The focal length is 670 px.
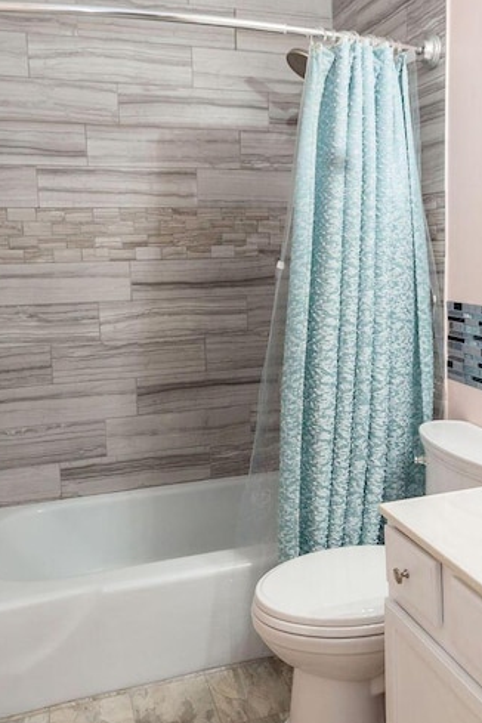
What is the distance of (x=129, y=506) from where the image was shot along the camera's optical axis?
267 cm

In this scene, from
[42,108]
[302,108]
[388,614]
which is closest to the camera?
[388,614]

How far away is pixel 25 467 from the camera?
2.59m

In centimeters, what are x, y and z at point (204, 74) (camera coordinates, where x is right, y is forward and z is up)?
(-13, 254, 111)

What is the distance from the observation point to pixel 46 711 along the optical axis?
6.56 feet

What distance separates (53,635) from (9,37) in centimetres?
197

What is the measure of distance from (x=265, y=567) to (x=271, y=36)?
1980mm

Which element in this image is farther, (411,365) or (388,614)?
(411,365)

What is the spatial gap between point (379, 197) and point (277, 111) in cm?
98

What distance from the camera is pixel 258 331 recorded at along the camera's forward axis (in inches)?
108

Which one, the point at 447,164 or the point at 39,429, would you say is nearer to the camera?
the point at 447,164

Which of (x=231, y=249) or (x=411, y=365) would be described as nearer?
(x=411, y=365)

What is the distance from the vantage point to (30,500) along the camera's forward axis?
103 inches

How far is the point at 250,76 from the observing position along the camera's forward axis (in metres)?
2.59

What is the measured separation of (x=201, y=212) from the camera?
2.62 meters

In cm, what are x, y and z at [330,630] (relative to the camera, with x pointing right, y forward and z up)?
(21, 153, -61)

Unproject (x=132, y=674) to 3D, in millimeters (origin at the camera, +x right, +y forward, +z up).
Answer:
(-323, 2064, -944)

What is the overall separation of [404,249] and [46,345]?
1.39 meters

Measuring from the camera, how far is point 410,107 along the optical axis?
6.22 feet

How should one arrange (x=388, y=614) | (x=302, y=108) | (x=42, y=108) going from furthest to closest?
(x=42, y=108)
(x=302, y=108)
(x=388, y=614)

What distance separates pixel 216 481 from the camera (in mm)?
2790

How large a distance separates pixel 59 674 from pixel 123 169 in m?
1.72

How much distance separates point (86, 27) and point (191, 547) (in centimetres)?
203
